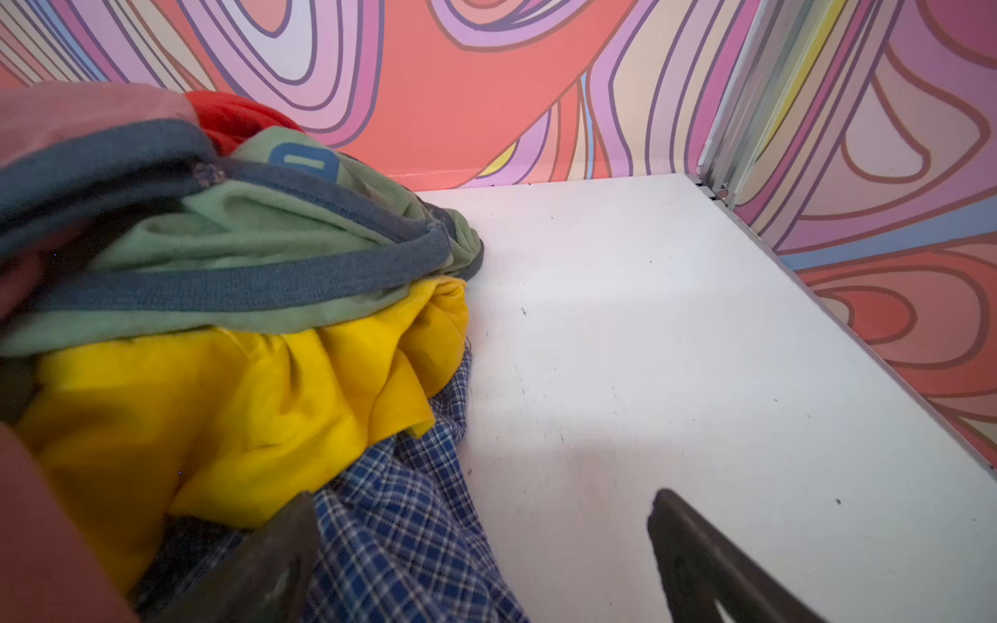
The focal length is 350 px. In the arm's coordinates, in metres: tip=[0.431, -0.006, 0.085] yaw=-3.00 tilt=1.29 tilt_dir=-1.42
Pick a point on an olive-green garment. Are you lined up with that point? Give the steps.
Olive-green garment: at (244, 224)
Where the gripper would land if it went straight down: (480, 548)
Offset right in the picture: about -0.079 m
Offset up in the picture: about 0.076 m
Picture right, in the arm's axes = (cos(yaw), sin(yaw)) = (cos(-3.00), sin(-3.00)) = (-0.990, -0.141)
Picture up, in the arm's axes = (-sin(yaw), cos(yaw)) = (0.141, -0.990)
Move = offset right * picture right + offset up * picture up = -0.079 * (-0.990, -0.141) + 0.076 * (0.141, -0.990) = (0.089, -0.064) m
Goal = tip + move = (0.431, -0.006) + (0.089, -0.064) = (0.520, -0.070) m
Distance to move = sqrt(0.089^2 + (-0.064)^2) = 0.110 m
Lined up (within 0.02 m)? 0.110 >= 0.02, so no
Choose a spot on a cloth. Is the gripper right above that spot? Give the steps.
Cloth: at (205, 422)
Where the gripper would land if it went straight down: (480, 548)
Offset right in the picture: about -0.087 m
Offset up in the picture: about 0.027 m
Picture right, in the arm's axes = (cos(yaw), sin(yaw)) = (cos(-3.00), sin(-3.00)) = (-0.990, -0.141)
Picture up, in the arm's axes = (-sin(yaw), cos(yaw)) = (0.141, -0.990)
Move = offset right * picture right + offset up * picture up = -0.087 * (-0.990, -0.141) + 0.027 * (0.141, -0.990) = (0.090, -0.014) m
Goal = tip + move = (0.431, -0.006) + (0.090, -0.014) = (0.521, -0.020) m
Distance to move = sqrt(0.090^2 + (-0.014)^2) = 0.091 m
Lined up (within 0.02 m)? 0.091 >= 0.02, so no
